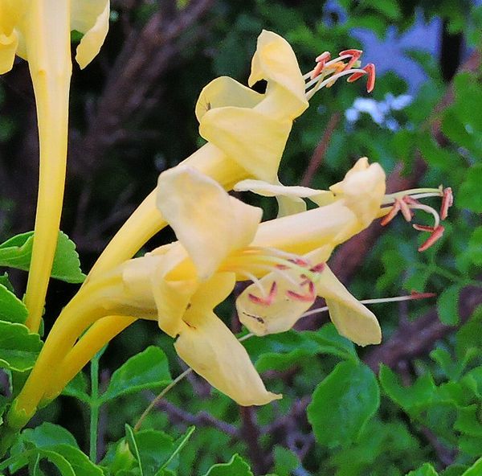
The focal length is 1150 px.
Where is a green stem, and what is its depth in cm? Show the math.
Pixel: (94, 407)
Endpoints: (93, 462), (97, 352)
Size in pixels = sqrt((97 - 93)^2 + (462 - 352)^2) = 110 px
Actual size ≈ 1.7 cm
Depth = focal length * actual size / size in pixels = 1150 * 1.7 / 110 = 17.8 cm
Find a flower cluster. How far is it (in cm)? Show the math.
Pixel: (226, 240)
Endpoints: (18, 427), (371, 67)
Size in pixels = sqrt((371 - 18)^2 + (427 - 67)^2) = 504 px
Actual size ≈ 5.8 cm
Depth = focal length * actual size / size in pixels = 1150 * 5.8 / 504 = 13.2 cm
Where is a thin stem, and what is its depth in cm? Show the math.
Pixel: (168, 389)
Endpoints: (134, 426), (250, 333)
Size in pixels = sqrt((250 - 134)^2 + (426 - 333)^2) = 149 px
Actual size ≈ 2.1 cm
Depth = focal length * actual size / size in pixels = 1150 * 2.1 / 149 = 16.2 cm
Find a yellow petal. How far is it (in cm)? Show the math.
Pixel: (205, 217)
Endpoints: (163, 172), (234, 249)
Size in pixels = sqrt((234 - 163)^2 + (249 - 172)^2) = 105 px
Actual size ≈ 1.1 cm
Depth = focal length * actual size / size in pixels = 1150 * 1.1 / 105 = 12.0 cm
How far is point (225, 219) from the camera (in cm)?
12.2
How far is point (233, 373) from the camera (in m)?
0.127
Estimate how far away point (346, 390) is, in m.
0.188
